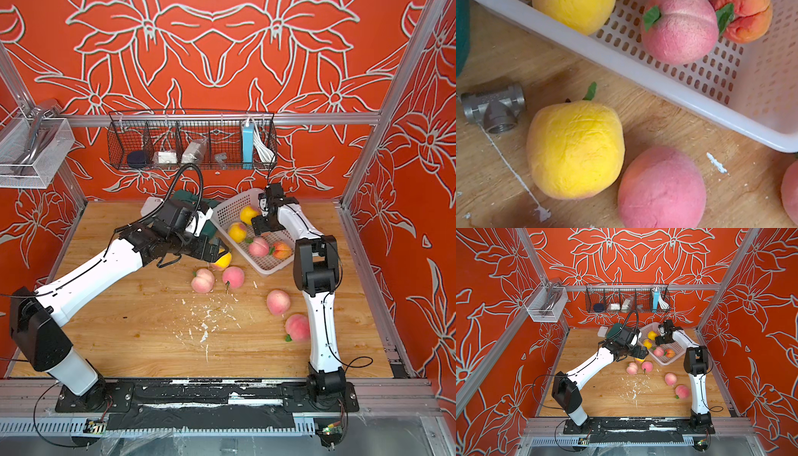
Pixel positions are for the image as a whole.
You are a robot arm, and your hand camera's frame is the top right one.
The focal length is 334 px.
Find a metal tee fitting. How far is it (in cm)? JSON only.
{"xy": [495, 110], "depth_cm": 28.4}
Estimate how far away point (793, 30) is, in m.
0.36
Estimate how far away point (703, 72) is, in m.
0.39
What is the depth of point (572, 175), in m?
0.25
